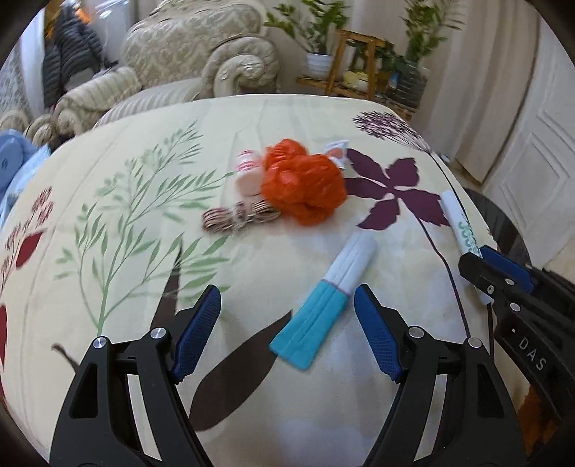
**I'd like to know the width of the orange plastic bag at 302,185.**
1.8 in

**At what distance from the camera does the armchair at 198,51 appear?**
37.9 in

**Estimate the camera's range to the orange plastic bag at 302,185.**
5.2 in

**how far apart the armchair at 198,51 and the orange plastic bag at 302,185**
59.2 in

